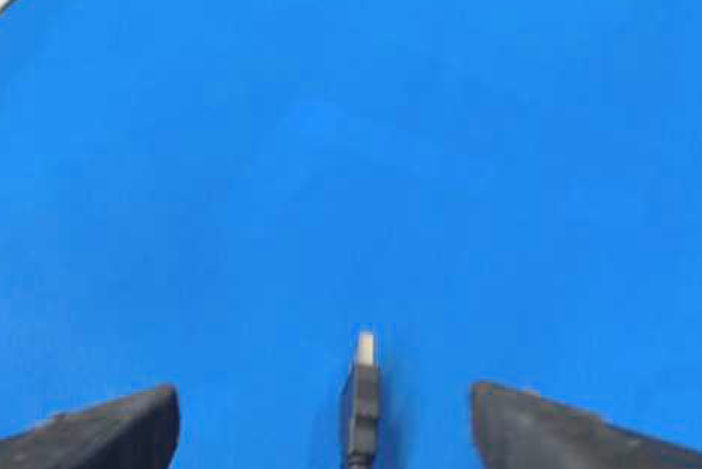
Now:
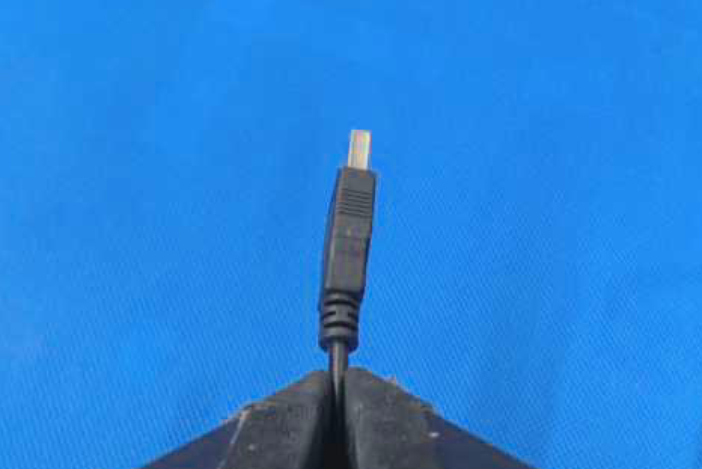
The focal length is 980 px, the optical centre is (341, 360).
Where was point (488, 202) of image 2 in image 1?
[527, 302]
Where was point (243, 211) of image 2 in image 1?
[302, 293]
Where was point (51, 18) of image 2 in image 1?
[139, 118]
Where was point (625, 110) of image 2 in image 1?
[653, 233]
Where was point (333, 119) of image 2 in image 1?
[388, 221]
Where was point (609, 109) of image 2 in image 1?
[638, 231]
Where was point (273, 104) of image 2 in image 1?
[333, 204]
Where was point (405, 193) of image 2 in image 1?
[451, 289]
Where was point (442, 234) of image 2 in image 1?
[484, 326]
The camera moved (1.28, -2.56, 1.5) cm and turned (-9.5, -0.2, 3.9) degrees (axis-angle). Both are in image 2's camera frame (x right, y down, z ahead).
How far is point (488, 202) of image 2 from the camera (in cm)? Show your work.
In image 1: (527, 302)
Lens distortion: small
Corrected for the turn = (527, 302) rotated by (9.5, 0.2, -3.9) degrees = (525, 123)
Disparity in y = 123 − 202 = -79 px
Pixels from centre = 123 − 360 = -237 px
Depth = (focal length × move down − pixels from centre × move ahead) / disparity = (980 × (-2.56) − (-237) × 1.5) / (-79) = (-2508.8 − (-355.5)) / (-79) = -2153.3 / (-79) = 27.3 cm
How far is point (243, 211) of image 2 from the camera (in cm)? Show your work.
In image 1: (302, 293)
Lens distortion: small
Corrected for the turn = (302, 293) rotated by (9.5, 0.2, -3.9) degrees = (294, 129)
Disparity in y = 129 − 211 = -82 px
Pixels from centre = 129 − 360 = -231 px
Depth = (focal length × move down − pixels from centre × move ahead) / disparity = (980 × (-2.56) − (-231) × 1.5) / (-82) = (-2508.8 − (-346.5)) / (-82) = -2162.3 / (-82) = 26.4 cm
